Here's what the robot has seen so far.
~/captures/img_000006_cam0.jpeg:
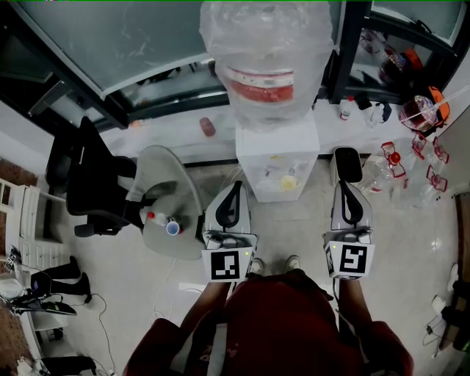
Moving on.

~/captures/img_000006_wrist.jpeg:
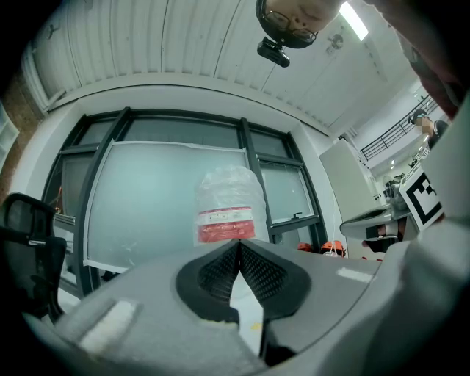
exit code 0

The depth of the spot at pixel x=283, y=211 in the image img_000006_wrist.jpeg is 1.2 metres.
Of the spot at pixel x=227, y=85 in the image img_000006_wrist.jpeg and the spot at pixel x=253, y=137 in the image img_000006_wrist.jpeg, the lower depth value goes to the spot at pixel x=227, y=85 in the image img_000006_wrist.jpeg.
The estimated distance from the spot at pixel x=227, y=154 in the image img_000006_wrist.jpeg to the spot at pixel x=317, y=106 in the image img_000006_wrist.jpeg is 2.1 metres.
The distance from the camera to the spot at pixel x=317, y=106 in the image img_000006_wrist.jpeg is 1.6 metres.
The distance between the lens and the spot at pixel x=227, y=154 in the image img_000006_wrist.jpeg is 1.3 metres.
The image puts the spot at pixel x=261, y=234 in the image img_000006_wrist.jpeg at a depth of 0.3 metres.
